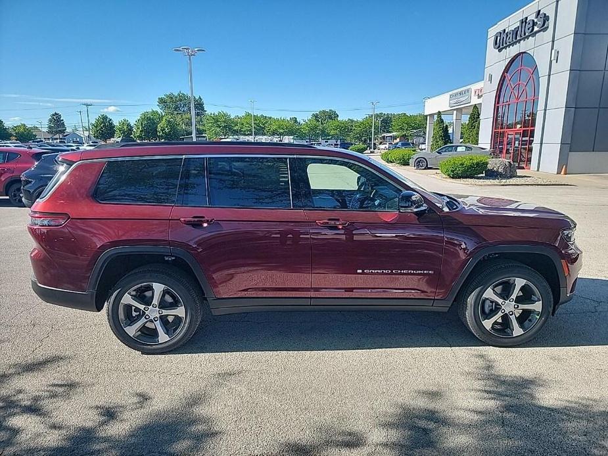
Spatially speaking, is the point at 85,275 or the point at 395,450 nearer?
the point at 395,450

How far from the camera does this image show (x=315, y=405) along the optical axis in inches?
110

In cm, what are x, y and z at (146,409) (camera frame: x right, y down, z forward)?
(-110, 126, 277)

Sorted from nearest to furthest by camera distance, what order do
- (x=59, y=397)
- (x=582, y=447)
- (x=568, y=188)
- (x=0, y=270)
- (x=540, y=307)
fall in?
(x=582, y=447)
(x=59, y=397)
(x=540, y=307)
(x=0, y=270)
(x=568, y=188)

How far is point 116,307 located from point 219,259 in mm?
983

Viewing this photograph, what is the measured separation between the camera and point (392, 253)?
3385 mm

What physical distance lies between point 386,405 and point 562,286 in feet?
6.59

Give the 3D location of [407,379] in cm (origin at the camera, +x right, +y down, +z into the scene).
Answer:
(81, 118, 310)

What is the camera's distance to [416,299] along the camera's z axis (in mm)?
3539

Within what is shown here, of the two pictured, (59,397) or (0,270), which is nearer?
(59,397)

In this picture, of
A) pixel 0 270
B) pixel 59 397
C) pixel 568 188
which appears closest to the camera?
pixel 59 397

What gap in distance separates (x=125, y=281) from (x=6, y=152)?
1079 cm

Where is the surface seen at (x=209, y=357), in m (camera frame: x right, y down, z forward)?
(-0.82, 1.12, 3.43)

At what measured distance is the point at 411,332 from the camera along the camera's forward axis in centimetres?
388

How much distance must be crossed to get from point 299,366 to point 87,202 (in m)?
2.22

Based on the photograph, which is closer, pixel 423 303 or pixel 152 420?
pixel 152 420

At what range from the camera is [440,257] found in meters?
3.41

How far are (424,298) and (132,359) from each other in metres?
2.60

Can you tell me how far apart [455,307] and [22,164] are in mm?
12171

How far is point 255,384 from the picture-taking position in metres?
3.05

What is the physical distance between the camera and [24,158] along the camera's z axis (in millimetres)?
11391

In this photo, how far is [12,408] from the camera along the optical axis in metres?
2.76

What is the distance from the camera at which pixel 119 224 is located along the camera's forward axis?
3.28 meters
